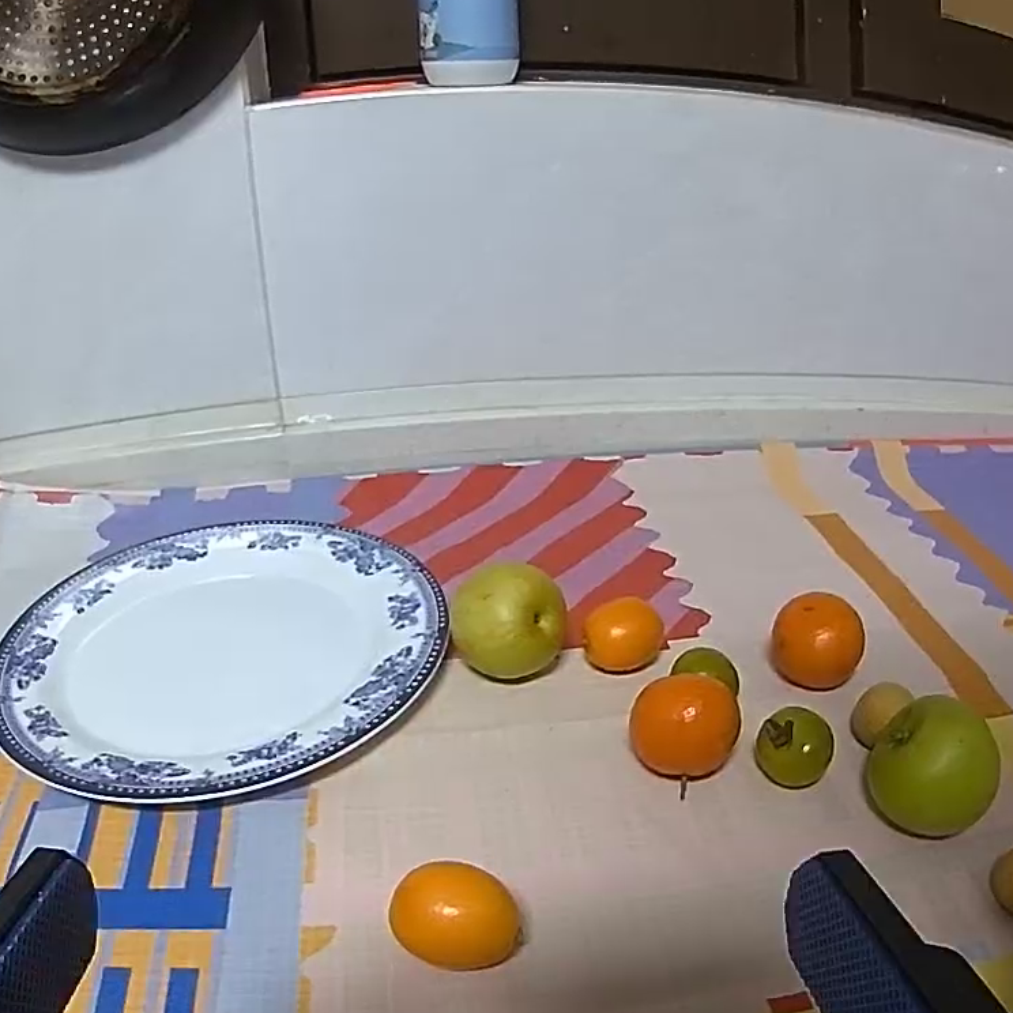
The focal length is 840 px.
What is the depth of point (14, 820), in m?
0.293
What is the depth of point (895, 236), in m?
0.456
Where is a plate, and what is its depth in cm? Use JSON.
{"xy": [219, 661], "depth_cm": 37.4}
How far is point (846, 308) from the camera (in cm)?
48.6
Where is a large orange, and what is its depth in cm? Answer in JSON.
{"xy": [681, 716], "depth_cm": 28.1}
